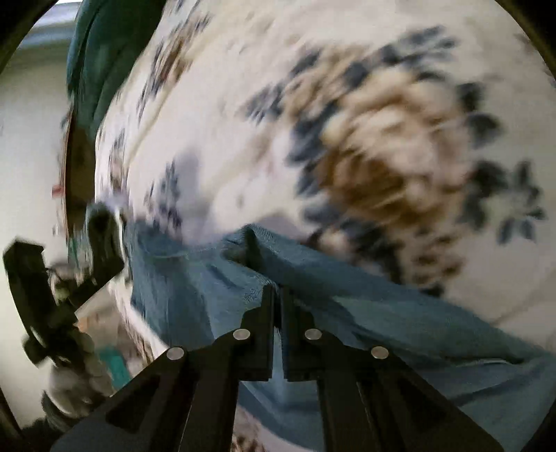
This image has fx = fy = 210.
Query: what is distance of the pants seen at x=400, y=323 to the camera
Result: 0.094 m.
Query: what is distance of pixel x=308, y=278 to the camera
Result: 0.128 m.
Query: what is distance of pixel x=198, y=355 to the camera
Result: 0.068 m.
Query: what is distance of pixel x=257, y=313 to the camera
Result: 0.095 m.
Query: what is distance of pixel x=292, y=308 to the camera
Result: 0.098 m.
